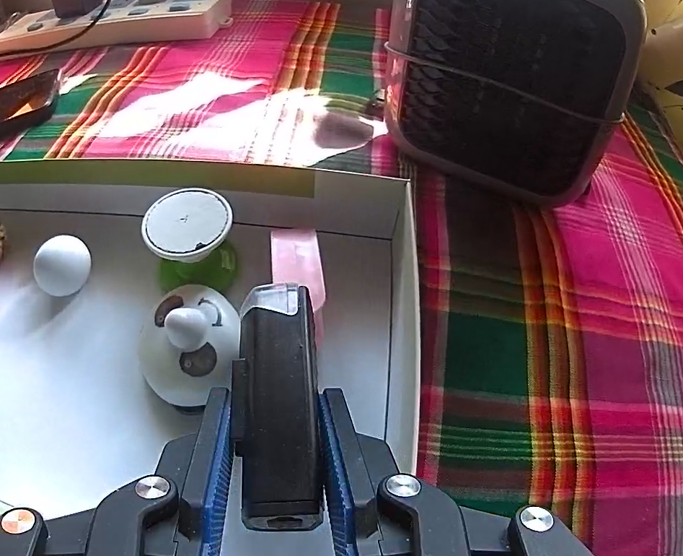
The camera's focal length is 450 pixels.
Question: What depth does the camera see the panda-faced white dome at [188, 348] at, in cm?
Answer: Depth: 13.6 cm.

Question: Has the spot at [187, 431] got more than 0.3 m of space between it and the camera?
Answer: nope

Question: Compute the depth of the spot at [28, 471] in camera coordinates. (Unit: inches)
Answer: Depth: 4.7 in.

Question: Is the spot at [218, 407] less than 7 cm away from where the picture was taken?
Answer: nope

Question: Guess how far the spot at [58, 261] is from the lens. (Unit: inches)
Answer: 5.9 in.

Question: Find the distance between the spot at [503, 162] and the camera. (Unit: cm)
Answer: Close to 20.0 cm.

